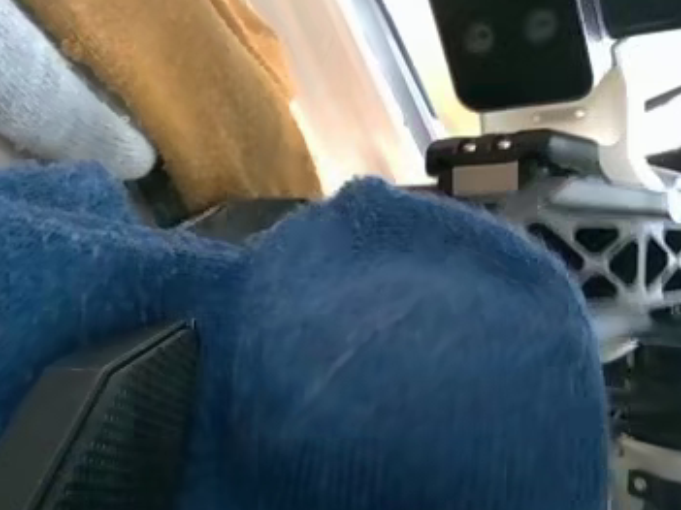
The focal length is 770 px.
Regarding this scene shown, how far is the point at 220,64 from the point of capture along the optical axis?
208 millimetres

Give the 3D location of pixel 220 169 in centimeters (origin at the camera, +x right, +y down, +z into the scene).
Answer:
(-3.1, -2.2, 20.7)

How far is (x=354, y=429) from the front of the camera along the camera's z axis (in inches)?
3.47

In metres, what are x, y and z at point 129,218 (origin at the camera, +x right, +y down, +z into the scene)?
(-0.034, -0.006, 0.129)

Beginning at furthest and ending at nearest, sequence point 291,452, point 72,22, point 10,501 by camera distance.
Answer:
1. point 72,22
2. point 291,452
3. point 10,501

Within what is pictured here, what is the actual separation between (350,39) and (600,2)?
0.386 m

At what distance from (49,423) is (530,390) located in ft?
0.171

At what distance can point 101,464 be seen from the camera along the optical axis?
0.073 m

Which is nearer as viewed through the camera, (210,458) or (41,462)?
(41,462)

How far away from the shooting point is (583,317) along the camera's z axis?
0.095 metres

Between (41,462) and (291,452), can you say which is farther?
(291,452)

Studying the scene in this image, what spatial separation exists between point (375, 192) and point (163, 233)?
0.099 feet

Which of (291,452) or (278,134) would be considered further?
(278,134)

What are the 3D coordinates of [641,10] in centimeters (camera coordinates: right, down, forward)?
(7.0, -5.7, 17.7)

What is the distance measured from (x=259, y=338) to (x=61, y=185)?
0.045 metres

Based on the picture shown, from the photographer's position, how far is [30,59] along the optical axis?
0.157m

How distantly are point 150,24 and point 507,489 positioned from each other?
0.484ft

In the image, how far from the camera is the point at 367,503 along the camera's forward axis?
0.087 meters

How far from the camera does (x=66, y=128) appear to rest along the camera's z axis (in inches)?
6.58

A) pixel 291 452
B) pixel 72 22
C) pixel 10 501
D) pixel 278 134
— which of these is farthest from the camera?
pixel 278 134

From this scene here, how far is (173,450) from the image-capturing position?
0.306ft

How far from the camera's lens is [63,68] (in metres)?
0.166
